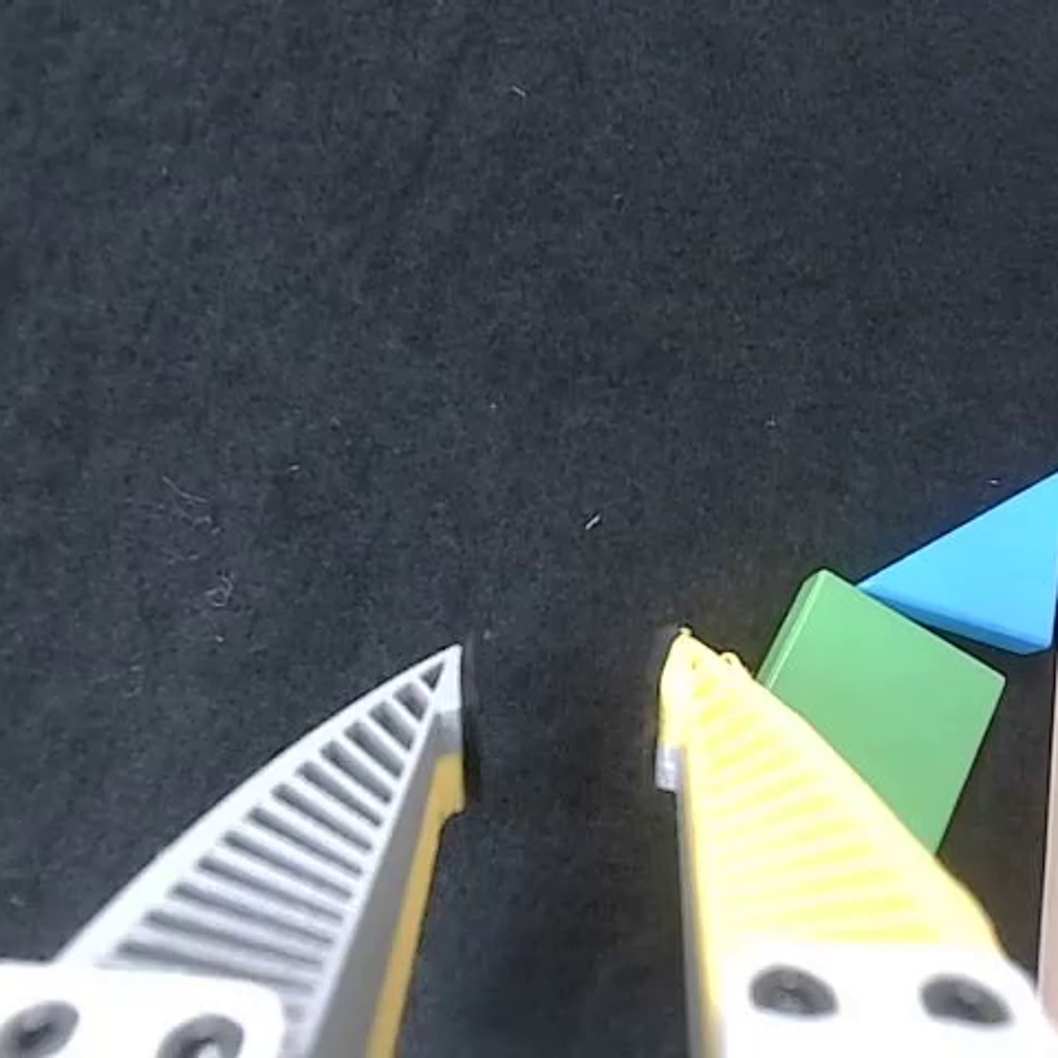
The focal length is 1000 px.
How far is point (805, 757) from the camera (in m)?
0.11
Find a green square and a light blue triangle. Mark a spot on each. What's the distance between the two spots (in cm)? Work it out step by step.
Green square: at (884, 702), depth ≈ 15.8 cm
Light blue triangle: at (981, 576), depth ≈ 17.2 cm
Difference in the image plane ≈ 2.9 cm
Depth difference = 17.2 - 15.8 = 1.4 cm
Distance = √(difference in the image plane² + depth difference²) = √(2.9² + 1.4²) = 3.2 cm
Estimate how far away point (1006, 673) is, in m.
0.17
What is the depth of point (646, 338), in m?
0.19
